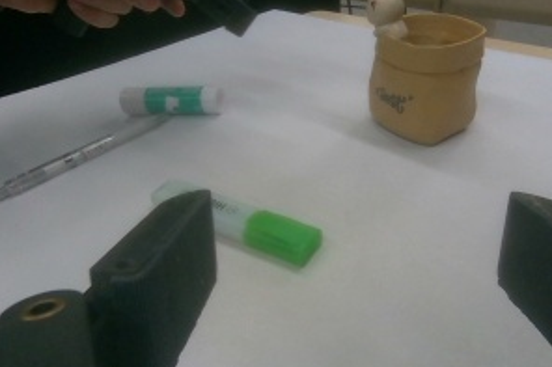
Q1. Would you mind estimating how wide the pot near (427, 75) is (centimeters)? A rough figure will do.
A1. It's about 8 centimeters across.

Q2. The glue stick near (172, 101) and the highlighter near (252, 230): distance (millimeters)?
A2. My estimate is 198 millimeters.

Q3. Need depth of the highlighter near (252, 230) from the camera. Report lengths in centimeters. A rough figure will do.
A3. The highlighter near (252, 230) sits about 23 centimeters away.

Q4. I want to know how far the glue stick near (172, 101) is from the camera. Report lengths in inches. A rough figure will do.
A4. Maybe 15 inches.

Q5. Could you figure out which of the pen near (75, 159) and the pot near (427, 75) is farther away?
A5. The pen lies farther out.

